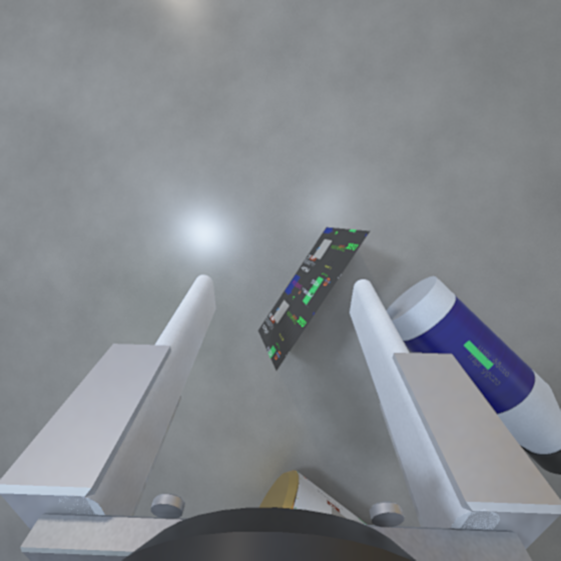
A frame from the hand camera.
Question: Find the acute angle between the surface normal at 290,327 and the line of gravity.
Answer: approximately 64°

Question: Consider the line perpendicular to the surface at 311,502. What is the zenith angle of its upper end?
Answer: approximately 79°

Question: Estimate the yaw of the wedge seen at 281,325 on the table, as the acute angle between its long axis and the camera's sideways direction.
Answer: approximately 56°

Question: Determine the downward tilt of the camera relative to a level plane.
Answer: approximately 83°

